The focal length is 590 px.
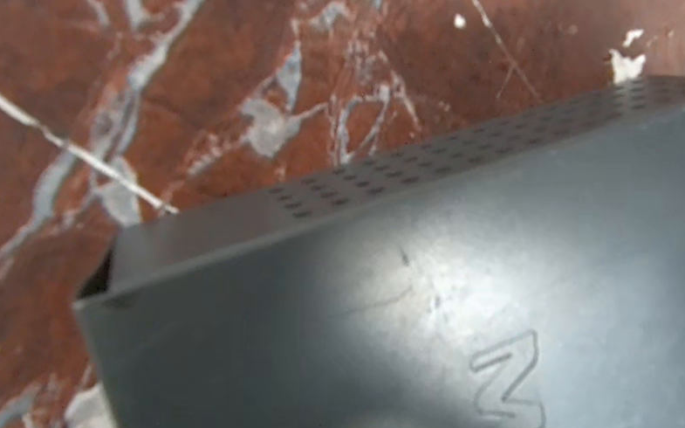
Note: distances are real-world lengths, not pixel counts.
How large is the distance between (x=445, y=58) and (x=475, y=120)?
0.012m

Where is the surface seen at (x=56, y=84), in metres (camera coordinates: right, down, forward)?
(-0.038, -0.016, 0.081)

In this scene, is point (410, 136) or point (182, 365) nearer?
point (182, 365)

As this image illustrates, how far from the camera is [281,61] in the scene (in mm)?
89

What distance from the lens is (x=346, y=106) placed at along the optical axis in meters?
0.094

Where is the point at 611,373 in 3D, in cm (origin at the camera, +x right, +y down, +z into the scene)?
(4.3, 2.4, 9.2)

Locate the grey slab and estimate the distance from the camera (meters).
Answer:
[407,358], 0.078 meters

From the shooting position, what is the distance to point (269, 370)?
71 millimetres

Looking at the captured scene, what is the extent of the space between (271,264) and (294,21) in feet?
0.126

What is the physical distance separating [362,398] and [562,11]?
7.3 centimetres

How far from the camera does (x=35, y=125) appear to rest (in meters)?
0.081

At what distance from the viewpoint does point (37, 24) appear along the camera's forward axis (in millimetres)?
79

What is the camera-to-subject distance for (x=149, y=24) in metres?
0.083

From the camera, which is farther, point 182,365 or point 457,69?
point 457,69

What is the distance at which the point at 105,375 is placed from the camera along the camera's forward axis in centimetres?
6.5

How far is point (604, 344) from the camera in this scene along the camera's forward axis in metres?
0.090

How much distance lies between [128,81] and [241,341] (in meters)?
0.039
